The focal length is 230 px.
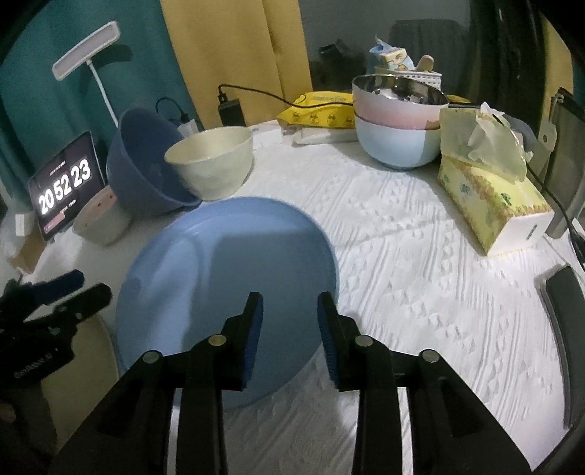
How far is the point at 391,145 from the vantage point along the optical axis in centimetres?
21.2

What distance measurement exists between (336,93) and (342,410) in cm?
42.0

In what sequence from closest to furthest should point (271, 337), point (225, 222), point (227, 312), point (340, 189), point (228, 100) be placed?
point (271, 337)
point (227, 312)
point (225, 222)
point (340, 189)
point (228, 100)

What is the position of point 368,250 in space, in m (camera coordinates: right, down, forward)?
(0.066, 0.010, 0.182)

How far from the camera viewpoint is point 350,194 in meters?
0.235

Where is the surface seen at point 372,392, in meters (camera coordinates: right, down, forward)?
(0.024, 0.044, 0.051)

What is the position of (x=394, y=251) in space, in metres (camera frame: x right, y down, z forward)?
(0.088, 0.011, 0.175)

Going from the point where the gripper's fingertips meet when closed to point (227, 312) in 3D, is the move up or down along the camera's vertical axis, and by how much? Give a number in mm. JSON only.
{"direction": "down", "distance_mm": 22}

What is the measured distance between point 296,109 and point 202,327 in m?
0.330

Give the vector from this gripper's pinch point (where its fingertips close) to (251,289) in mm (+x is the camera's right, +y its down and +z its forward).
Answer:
(-31, 4, 46)

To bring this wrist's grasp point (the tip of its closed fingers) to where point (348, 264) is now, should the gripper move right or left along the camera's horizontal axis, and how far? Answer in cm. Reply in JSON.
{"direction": "right", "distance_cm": 4.6}

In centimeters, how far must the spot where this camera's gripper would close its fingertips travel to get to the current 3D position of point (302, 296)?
3.3

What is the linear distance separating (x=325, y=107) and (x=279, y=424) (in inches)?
14.94

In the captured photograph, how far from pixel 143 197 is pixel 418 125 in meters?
0.300

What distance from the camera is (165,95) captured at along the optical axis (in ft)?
1.094

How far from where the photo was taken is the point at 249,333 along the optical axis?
0.269ft

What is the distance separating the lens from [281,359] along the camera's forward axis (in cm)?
13.0

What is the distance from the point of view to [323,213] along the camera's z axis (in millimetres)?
224

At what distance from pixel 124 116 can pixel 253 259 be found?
227 millimetres

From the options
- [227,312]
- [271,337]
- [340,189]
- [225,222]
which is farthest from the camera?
[340,189]

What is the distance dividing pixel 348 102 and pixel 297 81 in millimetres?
110

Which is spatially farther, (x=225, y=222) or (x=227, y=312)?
(x=225, y=222)

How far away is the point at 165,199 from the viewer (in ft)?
0.701

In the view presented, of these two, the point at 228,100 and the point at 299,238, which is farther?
the point at 228,100

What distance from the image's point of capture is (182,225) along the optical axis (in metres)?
0.222

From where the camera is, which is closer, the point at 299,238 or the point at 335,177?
the point at 299,238

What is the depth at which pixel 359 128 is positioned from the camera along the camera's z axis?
0.238m
